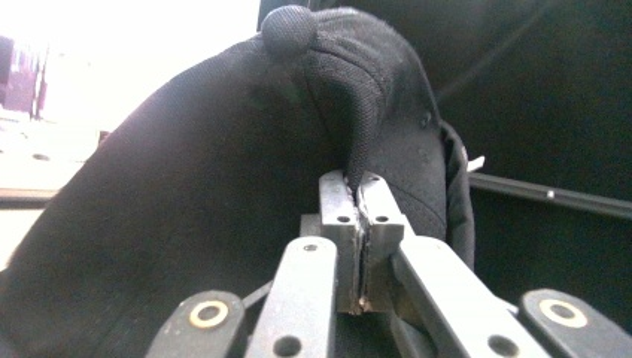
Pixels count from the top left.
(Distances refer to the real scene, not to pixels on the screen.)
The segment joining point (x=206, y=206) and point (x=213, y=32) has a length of 158 centimetres.
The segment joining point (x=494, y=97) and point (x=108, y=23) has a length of 167 centimetres.
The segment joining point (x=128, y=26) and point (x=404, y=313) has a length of 187 centimetres.
